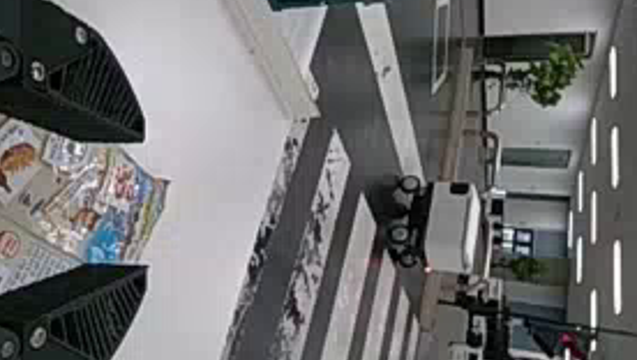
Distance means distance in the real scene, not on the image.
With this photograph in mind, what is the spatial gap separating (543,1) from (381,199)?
770.9cm

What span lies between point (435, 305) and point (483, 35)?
6658mm

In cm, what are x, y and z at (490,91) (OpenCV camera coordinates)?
(302.7, -156.2, 896.7)

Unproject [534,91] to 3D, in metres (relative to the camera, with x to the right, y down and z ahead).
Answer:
(3.441, -1.414, 8.120)

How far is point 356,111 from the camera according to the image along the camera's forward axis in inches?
134.60

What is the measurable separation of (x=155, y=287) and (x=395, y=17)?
13.647ft

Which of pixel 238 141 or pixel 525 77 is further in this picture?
pixel 525 77

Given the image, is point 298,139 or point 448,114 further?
point 448,114

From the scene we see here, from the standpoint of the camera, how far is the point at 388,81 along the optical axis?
4.156 m

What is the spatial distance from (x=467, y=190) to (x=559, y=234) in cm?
1140.6

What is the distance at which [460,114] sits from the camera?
25.251ft

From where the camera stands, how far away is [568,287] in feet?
44.307

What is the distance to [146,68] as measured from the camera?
437mm

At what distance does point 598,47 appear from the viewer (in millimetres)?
10373

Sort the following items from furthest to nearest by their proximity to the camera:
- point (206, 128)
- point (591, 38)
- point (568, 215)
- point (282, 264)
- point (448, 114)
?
point (568, 215)
point (591, 38)
point (448, 114)
point (282, 264)
point (206, 128)

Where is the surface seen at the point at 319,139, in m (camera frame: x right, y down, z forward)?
(0.005, -0.223, 2.818)

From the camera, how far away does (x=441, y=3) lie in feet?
20.780

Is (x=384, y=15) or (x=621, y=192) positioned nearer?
(x=384, y=15)

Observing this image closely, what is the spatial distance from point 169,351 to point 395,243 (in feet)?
13.200

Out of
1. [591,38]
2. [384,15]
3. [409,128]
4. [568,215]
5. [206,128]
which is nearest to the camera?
[206,128]

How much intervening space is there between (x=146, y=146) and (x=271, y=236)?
6.260 ft

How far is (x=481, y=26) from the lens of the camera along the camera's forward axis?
10.614 m

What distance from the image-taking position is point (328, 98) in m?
2.913
